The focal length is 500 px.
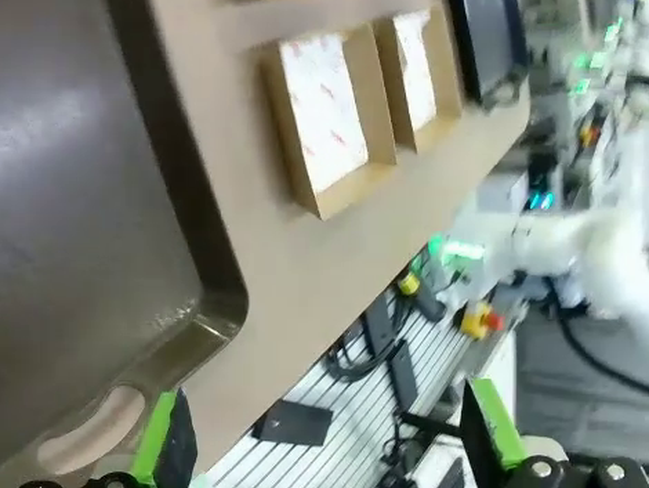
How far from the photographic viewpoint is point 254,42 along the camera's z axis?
1.197 ft

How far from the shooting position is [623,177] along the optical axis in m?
2.071

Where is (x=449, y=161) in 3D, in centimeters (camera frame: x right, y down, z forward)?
(16.8, -11.1, 65.1)

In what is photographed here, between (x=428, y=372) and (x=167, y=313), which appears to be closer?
(x=167, y=313)

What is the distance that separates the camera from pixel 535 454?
0.327 feet

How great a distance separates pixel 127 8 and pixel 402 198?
0.372m

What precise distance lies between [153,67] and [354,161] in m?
0.244

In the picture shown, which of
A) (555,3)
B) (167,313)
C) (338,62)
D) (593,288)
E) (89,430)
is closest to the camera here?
(89,430)

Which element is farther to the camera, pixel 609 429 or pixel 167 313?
pixel 609 429

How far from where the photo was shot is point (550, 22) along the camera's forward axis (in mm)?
2079

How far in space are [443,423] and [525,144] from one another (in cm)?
188.0

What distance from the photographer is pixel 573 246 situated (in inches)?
33.78

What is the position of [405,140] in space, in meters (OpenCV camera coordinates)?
(0.088, -0.113, 0.532)

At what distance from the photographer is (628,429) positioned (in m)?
3.423

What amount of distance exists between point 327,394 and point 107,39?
596 mm

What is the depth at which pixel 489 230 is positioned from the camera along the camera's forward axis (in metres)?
0.946

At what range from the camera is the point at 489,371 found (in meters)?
1.142

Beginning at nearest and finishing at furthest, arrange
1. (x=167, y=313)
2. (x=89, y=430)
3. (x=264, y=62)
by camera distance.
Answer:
(x=89, y=430) < (x=167, y=313) < (x=264, y=62)

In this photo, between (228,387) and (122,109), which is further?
(228,387)

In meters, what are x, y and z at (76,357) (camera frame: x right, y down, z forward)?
(-0.151, 0.070, 0.275)

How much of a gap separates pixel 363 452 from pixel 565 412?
3641mm

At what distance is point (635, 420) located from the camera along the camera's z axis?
340.4cm

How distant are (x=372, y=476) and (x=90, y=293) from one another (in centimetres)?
72.9
